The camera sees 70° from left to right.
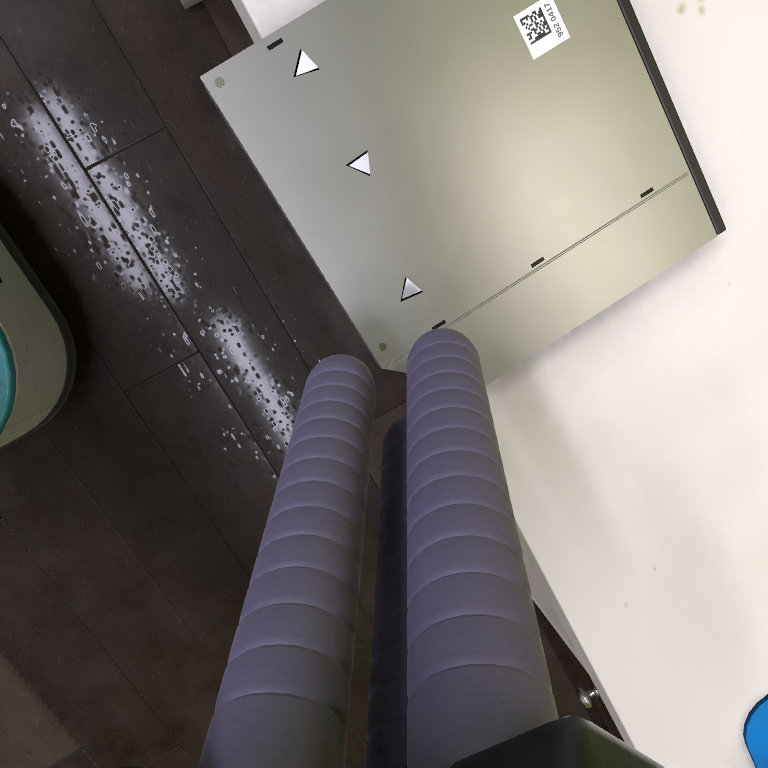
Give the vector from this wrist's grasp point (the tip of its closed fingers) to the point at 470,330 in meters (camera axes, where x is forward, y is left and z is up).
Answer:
(0.046, -0.025, 0.018)

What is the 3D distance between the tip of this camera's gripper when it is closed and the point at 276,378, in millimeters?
820

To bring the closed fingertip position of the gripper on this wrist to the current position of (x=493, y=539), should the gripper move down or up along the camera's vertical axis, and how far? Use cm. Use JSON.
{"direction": "down", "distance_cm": 2.2}

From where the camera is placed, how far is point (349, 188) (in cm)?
17.3

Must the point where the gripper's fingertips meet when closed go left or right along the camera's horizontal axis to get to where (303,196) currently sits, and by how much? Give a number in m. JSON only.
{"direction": "left", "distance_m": 0.029}

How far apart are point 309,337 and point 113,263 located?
328 mm

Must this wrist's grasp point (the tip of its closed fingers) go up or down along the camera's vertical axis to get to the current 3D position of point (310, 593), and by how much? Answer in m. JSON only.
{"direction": "down", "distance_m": 0.029}

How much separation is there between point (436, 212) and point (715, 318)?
0.399ft

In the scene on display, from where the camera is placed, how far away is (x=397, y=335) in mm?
183

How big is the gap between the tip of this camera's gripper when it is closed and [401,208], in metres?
0.066

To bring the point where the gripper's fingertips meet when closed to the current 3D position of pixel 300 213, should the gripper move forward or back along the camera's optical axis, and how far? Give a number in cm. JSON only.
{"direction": "forward", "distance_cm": 3.1}

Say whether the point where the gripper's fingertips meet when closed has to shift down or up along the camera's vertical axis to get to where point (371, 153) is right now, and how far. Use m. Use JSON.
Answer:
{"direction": "up", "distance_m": 0.072}

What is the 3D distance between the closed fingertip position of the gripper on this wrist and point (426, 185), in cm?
7.3

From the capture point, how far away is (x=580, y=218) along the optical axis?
0.186 meters

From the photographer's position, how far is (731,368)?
8.63 inches

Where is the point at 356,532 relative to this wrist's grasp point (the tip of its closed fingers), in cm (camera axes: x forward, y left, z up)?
(-5.1, 0.9, -2.5)

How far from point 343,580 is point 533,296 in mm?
135

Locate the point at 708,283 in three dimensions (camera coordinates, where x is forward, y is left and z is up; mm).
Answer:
(211, -125, 39)

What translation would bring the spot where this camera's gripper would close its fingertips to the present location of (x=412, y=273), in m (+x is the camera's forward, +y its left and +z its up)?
(0.040, -0.005, 0.036)

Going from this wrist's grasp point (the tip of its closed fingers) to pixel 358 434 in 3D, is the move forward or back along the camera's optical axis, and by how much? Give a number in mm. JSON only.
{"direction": "back", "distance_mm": 32}
